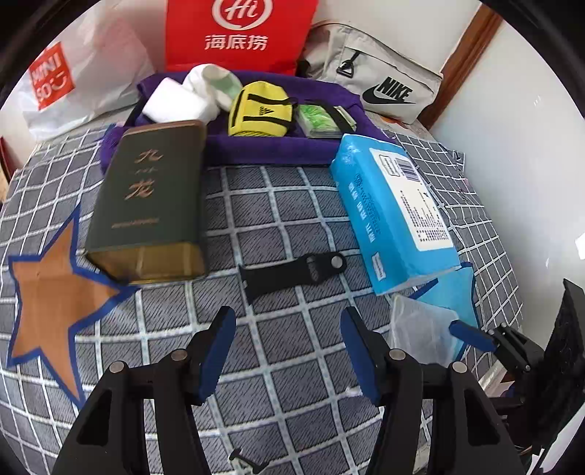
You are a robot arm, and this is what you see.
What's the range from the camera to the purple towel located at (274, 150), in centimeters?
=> 20.8 cm
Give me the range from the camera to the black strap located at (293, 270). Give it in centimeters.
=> 18.5 cm
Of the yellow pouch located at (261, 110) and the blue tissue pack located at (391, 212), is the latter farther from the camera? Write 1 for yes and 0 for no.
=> 0
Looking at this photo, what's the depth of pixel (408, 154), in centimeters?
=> 34.1 cm
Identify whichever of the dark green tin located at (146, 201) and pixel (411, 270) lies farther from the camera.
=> Pixel (411, 270)
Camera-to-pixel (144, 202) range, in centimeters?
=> 11.0 cm
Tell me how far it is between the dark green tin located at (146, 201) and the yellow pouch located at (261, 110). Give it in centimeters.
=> 20.0 cm
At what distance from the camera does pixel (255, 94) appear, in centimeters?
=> 23.5 cm
